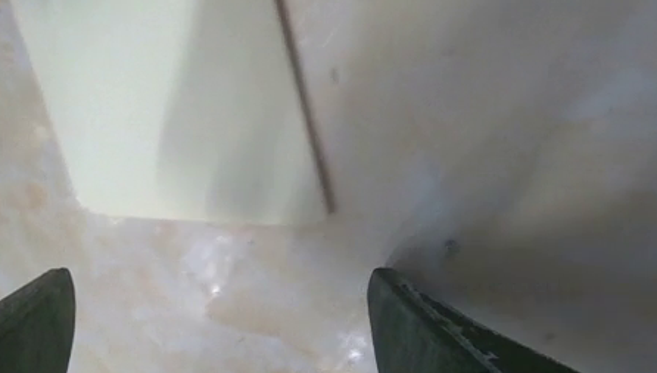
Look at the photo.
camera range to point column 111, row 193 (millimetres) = 205
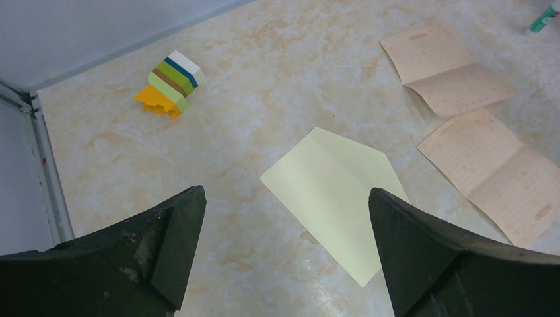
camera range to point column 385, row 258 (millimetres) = 124
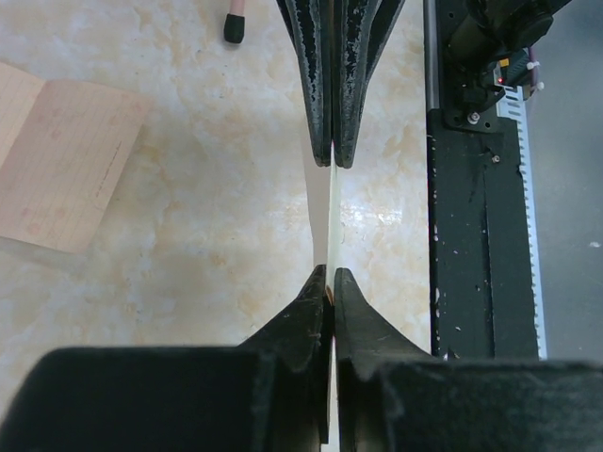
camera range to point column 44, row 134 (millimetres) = 338
